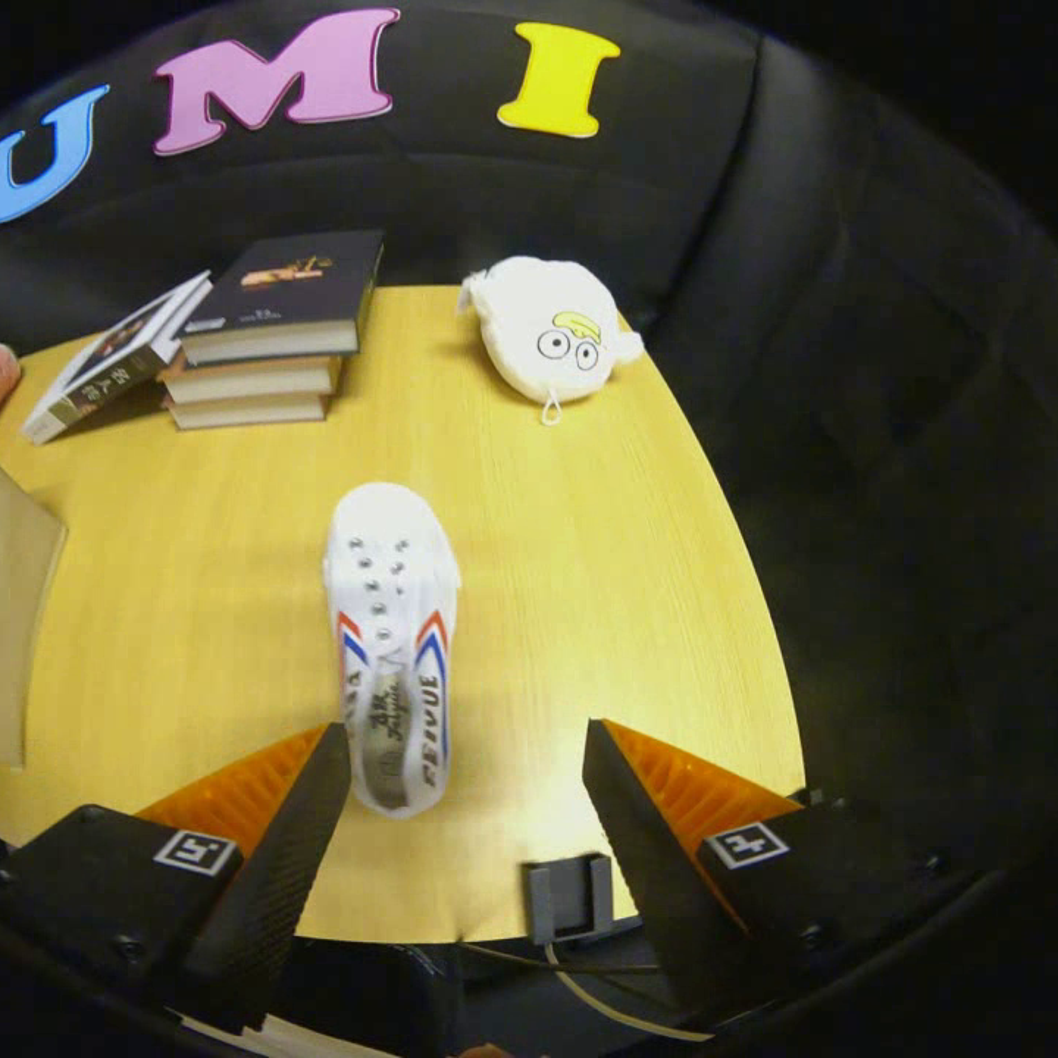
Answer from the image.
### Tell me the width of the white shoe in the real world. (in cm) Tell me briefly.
The width of the white shoe is 6.4 cm.

